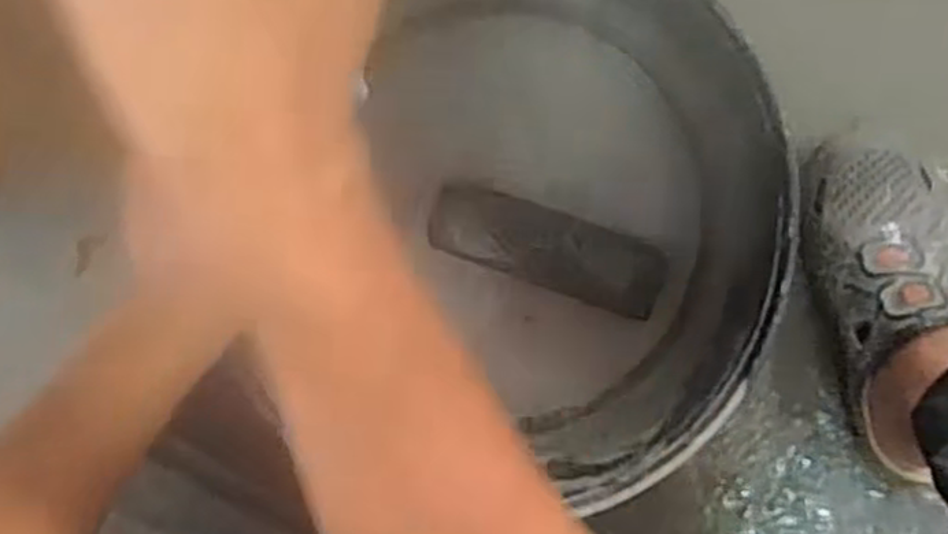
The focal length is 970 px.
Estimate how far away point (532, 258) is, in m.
0.61
